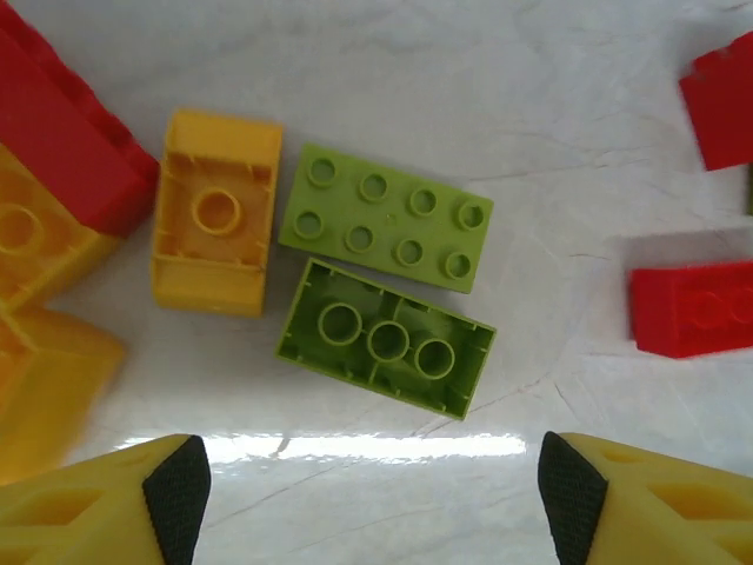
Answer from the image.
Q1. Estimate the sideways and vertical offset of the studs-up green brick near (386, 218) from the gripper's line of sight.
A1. right: 0.005 m, then up: 0.028 m

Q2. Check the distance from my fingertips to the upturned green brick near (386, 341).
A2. around 0.056 m

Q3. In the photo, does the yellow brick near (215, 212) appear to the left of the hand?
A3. yep

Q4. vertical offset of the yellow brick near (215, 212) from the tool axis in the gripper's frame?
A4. up: 0.032 m

